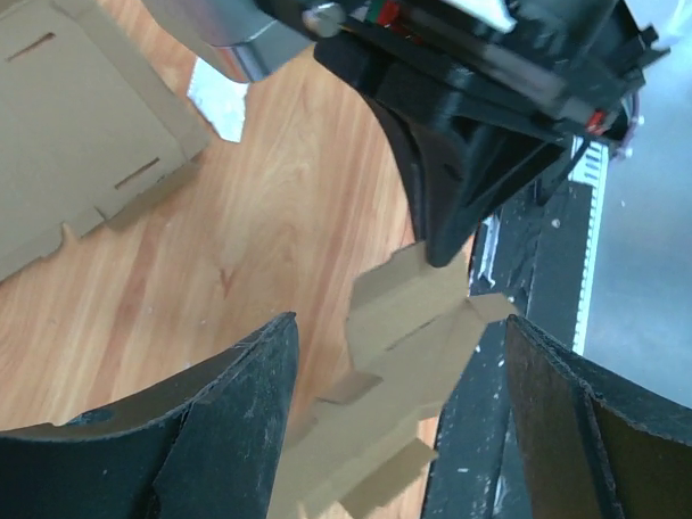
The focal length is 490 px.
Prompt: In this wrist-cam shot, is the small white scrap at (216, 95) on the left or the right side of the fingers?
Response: Left, judging by the image.

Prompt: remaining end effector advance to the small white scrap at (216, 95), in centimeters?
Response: Around 29.5cm to go.

